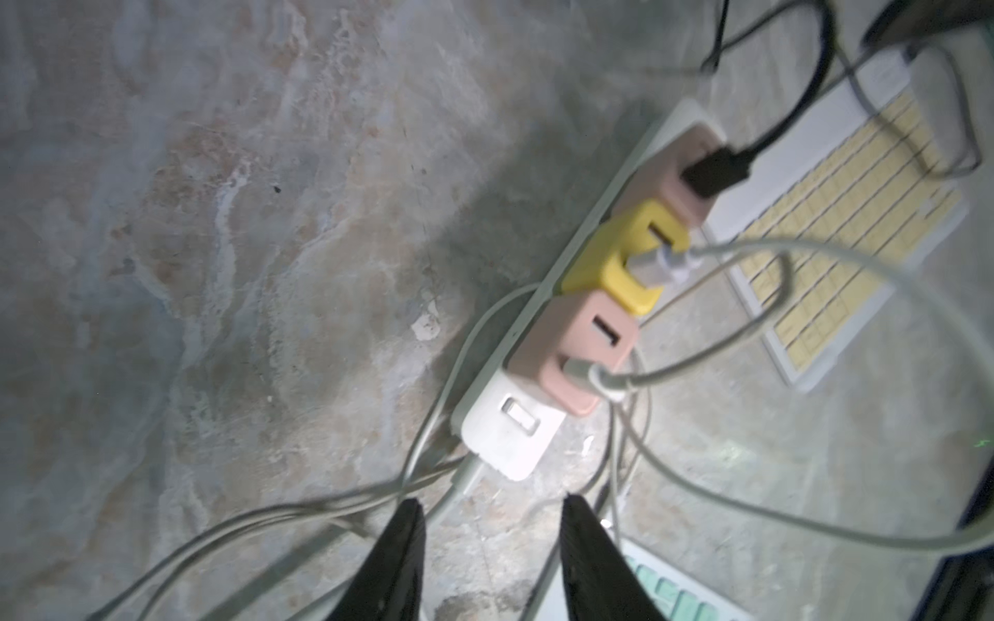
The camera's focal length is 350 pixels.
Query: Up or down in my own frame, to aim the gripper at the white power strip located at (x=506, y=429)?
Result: Down.
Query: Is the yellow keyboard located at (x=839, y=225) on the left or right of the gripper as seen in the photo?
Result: Right.
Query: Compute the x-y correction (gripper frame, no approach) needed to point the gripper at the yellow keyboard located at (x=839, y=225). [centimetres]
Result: Right by 25.9 cm and up by 2.8 cm.
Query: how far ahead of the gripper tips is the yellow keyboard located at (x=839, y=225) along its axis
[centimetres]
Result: 19.6 cm.
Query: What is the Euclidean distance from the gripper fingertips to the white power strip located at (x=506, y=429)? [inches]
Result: 2.4 in.
